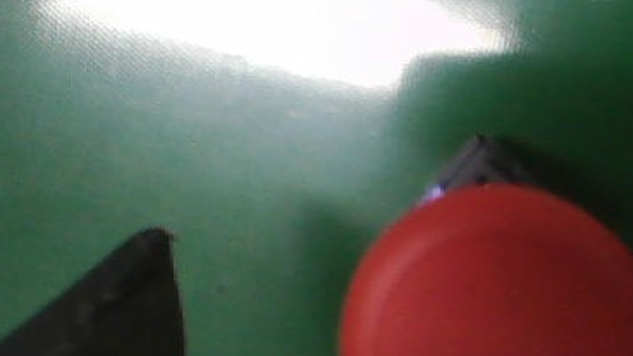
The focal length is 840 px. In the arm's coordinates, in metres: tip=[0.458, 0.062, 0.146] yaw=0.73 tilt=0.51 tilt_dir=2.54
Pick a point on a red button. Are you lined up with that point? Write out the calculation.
Red button: at (503, 344)
Where the gripper would land: (432, 284)
Offset right in the picture ≈ 0.011 m
Offset up in the picture ≈ -0.004 m
Picture right, in the arm's axes = (cos(yaw), sin(yaw)) = (cos(0.73), sin(0.73)) = (0.745, 0.667)
Picture up, in the arm's axes = (-sin(yaw), cos(yaw)) = (-0.667, 0.745)
Move = offset right × picture right + offset up × picture up = 0.011 × (0.745, 0.667) + (-0.004) × (-0.667, 0.745) = (0.011, 0.004) m
Target = tip + move = (0.458, 0.062) + (0.011, 0.004) = (0.469, 0.066) m
Distance to move = √(0.011² + 0.004²) = 0.012 m
Lined up (within 0.02 m)? 0.012 < 0.02, so yes
